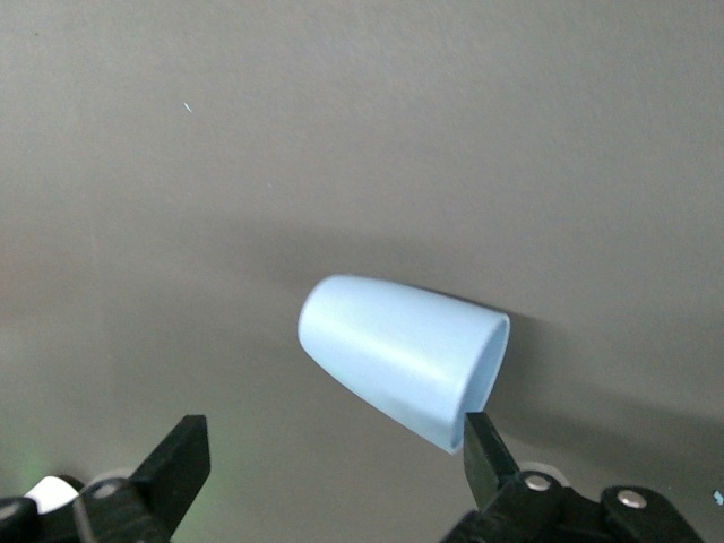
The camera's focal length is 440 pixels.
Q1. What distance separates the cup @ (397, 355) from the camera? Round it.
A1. It's 21 centimeters away.

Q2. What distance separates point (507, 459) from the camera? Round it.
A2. It's 12 centimeters away.

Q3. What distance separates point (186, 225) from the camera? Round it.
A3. It's 36 centimeters away.

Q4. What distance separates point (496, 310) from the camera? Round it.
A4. It's 26 centimeters away.

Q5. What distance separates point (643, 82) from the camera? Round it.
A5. It's 20 centimeters away.

